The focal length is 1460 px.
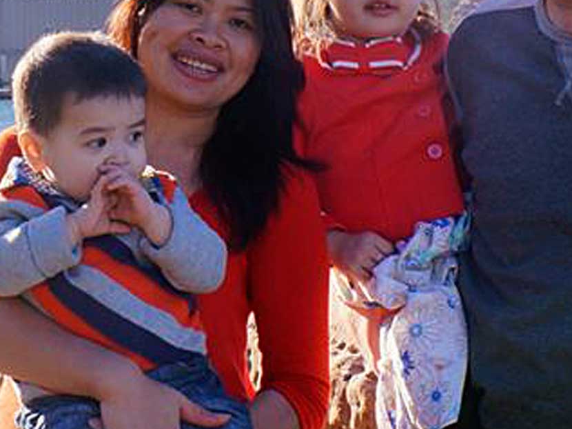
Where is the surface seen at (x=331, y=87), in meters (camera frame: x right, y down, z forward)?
(0.05, -0.14, 1.65)

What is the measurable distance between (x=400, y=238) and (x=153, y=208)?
279mm

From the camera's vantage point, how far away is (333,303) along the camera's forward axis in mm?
1861

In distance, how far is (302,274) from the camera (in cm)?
155

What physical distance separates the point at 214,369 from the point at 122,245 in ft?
0.63

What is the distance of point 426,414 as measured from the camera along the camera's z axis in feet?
4.60

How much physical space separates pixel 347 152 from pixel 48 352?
0.39m

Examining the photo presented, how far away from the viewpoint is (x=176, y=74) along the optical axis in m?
1.57

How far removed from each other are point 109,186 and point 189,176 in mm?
232

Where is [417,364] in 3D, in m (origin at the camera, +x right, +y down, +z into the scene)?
(0.13, 0.14, 1.41)

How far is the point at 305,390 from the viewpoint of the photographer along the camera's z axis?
1.56 meters

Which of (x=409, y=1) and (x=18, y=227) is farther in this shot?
(x=409, y=1)

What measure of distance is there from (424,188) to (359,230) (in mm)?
112

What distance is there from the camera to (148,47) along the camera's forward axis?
62.1 inches

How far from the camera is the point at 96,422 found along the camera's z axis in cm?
144

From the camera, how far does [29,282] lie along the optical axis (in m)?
1.42

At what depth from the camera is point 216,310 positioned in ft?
5.12

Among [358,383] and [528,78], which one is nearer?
[528,78]

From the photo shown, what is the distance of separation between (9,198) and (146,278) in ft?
0.54

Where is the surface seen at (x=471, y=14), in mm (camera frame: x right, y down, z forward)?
(194, -209, 1527)

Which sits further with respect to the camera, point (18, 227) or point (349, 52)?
point (349, 52)
